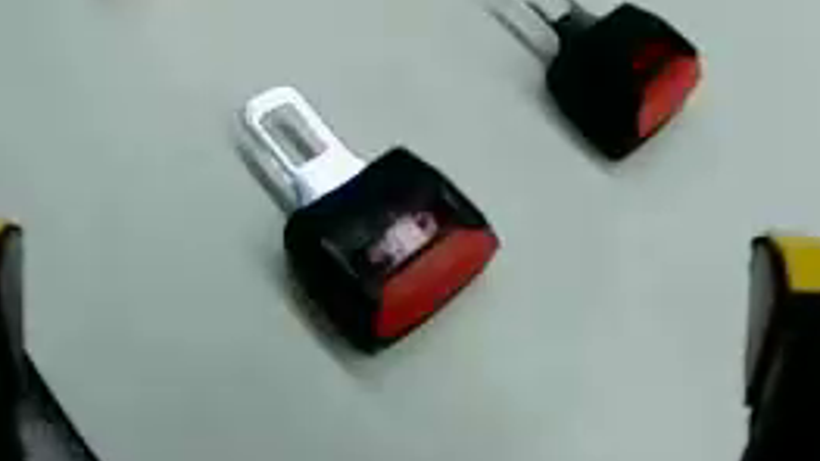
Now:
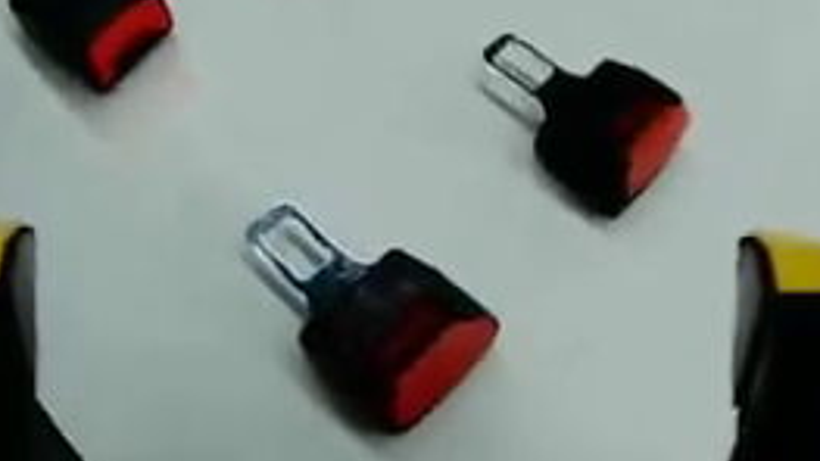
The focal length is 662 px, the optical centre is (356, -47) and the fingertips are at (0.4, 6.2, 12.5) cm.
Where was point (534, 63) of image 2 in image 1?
out of view
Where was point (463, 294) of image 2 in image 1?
[465, 202]
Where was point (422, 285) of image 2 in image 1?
[423, 187]
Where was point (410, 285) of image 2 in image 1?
[409, 186]
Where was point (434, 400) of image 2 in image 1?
[423, 315]
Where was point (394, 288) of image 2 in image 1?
[392, 187]
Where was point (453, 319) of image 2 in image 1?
[452, 227]
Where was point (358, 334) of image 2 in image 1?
[347, 233]
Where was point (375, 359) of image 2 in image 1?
[363, 263]
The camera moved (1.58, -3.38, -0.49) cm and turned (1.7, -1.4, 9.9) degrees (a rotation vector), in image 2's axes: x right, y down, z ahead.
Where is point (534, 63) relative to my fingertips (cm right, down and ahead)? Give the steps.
In image 1: out of view, so can't triangulate
Depth by eye ~ 26.7 cm
Right of the camera ~ 7.4 cm
Down from the camera ~ 4.6 cm
Offset = (right, down, depth) - fingertips = (7.4, 4.6, 26.7) - (0.4, 6.2, 12.5) = (7.0, -1.6, 14.2) cm
Between the fingers? no
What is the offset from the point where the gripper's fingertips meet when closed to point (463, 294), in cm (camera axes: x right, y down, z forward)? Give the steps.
In image 1: (465, 202)
Lens distortion: too large to triangulate
Depth by eye ~ 18.1 cm
Right of the camera ~ 3.2 cm
Down from the camera ~ 10.4 cm
Offset = (right, down, depth) - fingertips = (3.2, 10.4, 18.1) - (0.4, 6.2, 12.5) = (2.8, 4.2, 5.6) cm
Between the fingers? no
